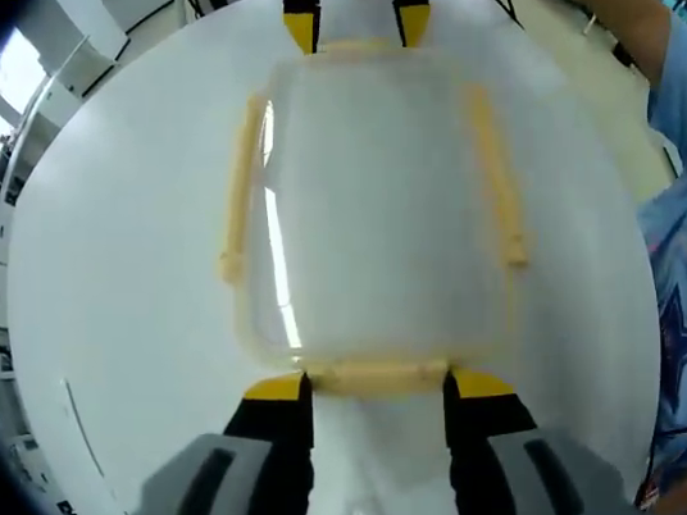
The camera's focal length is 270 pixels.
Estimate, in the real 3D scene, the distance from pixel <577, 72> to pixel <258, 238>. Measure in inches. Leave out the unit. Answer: 11.9
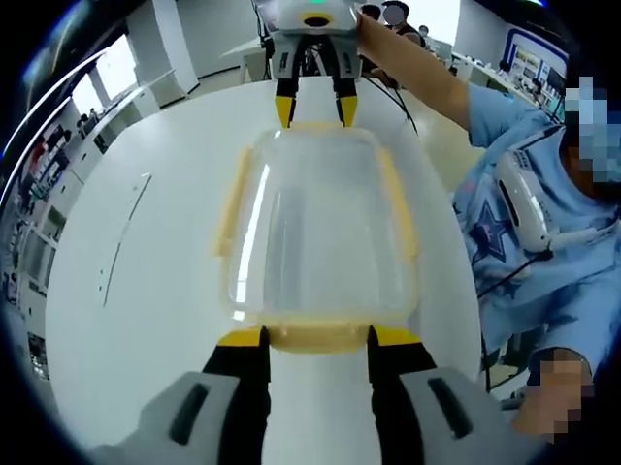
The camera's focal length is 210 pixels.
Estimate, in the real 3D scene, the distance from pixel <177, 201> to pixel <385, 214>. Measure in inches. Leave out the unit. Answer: 12.1
